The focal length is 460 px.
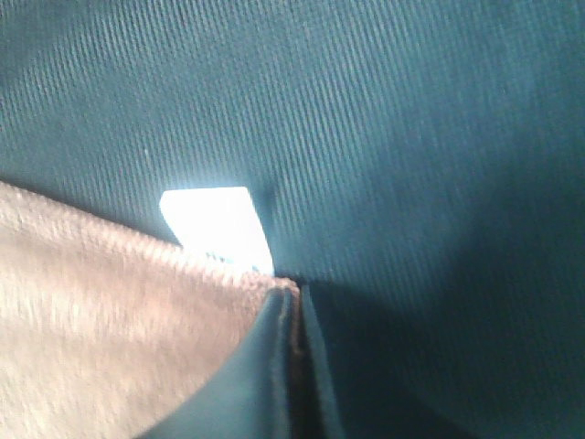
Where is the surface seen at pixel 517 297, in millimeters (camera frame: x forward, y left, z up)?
(106, -52, -22)

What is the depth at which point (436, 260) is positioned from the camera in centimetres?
11.0

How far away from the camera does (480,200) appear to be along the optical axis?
4.26 inches

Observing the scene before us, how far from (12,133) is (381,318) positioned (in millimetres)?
110

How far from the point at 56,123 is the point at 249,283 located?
0.067 metres

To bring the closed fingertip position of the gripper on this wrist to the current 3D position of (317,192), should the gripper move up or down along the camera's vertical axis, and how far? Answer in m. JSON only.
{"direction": "up", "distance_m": 0.034}

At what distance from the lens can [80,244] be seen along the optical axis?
4.95 inches

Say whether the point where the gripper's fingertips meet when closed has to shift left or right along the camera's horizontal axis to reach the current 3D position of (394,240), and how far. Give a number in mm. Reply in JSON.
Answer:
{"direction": "right", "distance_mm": 25}

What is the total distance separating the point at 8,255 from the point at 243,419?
9.6 cm

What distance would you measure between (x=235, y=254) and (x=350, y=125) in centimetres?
4.5

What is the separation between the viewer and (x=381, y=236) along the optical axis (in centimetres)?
11.2

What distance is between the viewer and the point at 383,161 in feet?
0.366

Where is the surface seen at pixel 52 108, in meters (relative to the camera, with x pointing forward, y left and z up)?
(0.123, 0.064, 0.025)

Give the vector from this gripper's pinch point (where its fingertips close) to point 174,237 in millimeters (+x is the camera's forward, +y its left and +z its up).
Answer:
(2, 32, 22)

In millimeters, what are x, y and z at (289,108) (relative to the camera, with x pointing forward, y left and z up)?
(115, 1, 24)

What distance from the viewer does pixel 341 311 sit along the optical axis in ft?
0.377

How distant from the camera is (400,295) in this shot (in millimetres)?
112

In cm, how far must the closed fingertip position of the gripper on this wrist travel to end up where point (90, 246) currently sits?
5.9

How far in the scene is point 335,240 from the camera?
113 mm

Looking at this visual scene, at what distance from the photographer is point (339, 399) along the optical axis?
0.225 feet

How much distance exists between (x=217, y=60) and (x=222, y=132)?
0.060 feet

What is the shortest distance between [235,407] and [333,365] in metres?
0.020
